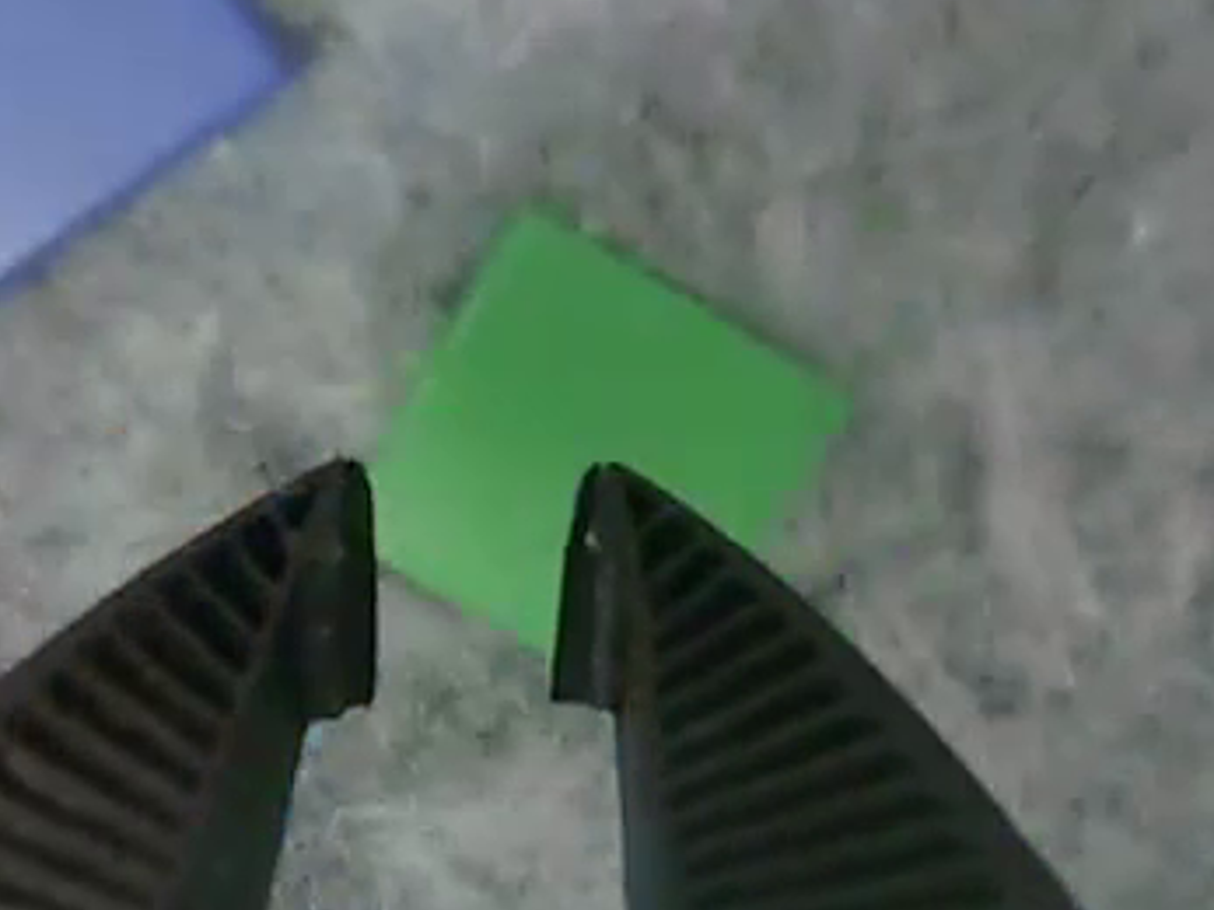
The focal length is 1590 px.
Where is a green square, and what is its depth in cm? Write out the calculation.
Location: (620, 393)
Edge pixels: (490, 623), (691, 299)
Apparent span = sqrt((691 - 490)**2 + (623 - 299)**2) = 381 px
Real span ~ 3.6 cm
Depth = focal length * real span / apparent span = 1590 * 3.6 / 381 = 15.0 cm
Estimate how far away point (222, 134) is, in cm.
15.2
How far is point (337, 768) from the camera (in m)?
0.16
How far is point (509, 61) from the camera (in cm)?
15.2
